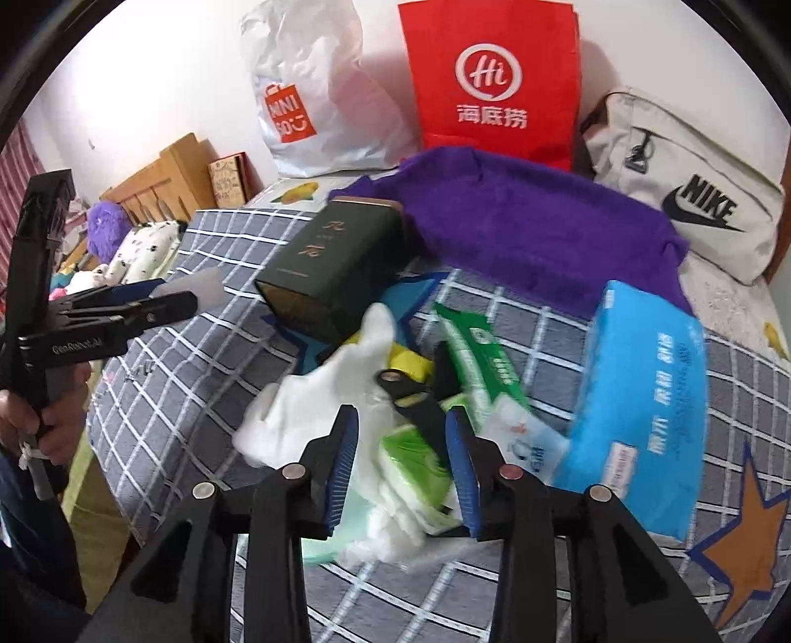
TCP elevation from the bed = 66 millimeters.
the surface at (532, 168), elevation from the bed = 31 millimeters.
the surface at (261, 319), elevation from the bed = 0 millimeters.
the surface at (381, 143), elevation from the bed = 46 millimeters.
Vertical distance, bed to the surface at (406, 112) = 79 millimeters.
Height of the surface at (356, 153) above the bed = 40 millimeters.
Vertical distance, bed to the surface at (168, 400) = 0 millimeters.
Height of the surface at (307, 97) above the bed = 148 millimeters.
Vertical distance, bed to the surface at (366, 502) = 30 millimeters.
